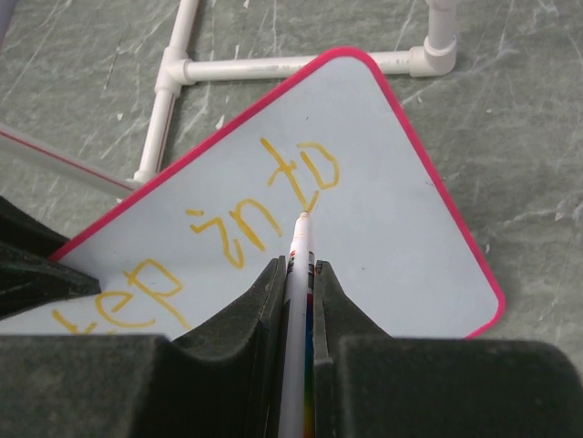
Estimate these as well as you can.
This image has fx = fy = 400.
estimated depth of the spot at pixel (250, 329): 79 millimetres
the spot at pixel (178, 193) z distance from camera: 273 millimetres
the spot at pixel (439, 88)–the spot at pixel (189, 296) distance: 355 millimetres
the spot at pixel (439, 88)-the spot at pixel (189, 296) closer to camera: the spot at pixel (189, 296)
